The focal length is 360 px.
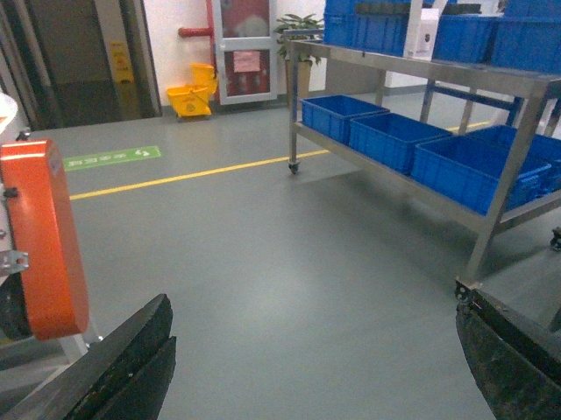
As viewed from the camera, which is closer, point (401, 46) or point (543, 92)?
point (543, 92)

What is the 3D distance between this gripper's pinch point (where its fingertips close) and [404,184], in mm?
1630

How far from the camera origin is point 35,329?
73.9 centimetres

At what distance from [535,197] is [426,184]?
43.4 cm

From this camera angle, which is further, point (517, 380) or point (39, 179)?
point (39, 179)

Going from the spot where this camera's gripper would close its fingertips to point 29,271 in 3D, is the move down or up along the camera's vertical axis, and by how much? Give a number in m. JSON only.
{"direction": "down", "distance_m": 0.088}

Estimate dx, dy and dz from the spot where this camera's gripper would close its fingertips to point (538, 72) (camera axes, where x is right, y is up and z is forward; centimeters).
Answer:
(88.0, 54.7, 115.9)

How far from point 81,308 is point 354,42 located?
1.803 metres

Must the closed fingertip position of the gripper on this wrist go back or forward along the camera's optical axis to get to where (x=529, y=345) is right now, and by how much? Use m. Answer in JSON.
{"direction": "back", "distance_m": 0.026}

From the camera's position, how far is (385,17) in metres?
1.660

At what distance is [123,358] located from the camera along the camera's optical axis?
7.5 centimetres

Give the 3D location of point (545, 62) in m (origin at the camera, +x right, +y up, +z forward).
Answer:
(0.926, 0.567, 1.277)

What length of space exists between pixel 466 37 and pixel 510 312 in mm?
1729

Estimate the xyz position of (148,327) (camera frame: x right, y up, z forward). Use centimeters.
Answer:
(-3.4, -2.6, 8.5)

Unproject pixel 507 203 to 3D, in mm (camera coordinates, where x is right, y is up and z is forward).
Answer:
(784, 55, 1268)

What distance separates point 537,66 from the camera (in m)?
1.303

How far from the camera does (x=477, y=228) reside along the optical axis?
1353mm

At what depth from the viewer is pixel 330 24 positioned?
207.5cm

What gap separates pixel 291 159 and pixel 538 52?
1.566m

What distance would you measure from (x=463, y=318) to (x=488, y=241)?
1398mm

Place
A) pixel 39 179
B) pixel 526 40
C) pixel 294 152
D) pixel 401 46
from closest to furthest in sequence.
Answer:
pixel 39 179, pixel 526 40, pixel 401 46, pixel 294 152

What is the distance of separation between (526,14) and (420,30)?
0.368m

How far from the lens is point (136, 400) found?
0.273 feet

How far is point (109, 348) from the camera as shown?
7.6 centimetres

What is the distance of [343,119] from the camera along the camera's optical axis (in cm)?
196.3

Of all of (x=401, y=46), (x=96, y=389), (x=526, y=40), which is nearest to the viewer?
(x=96, y=389)
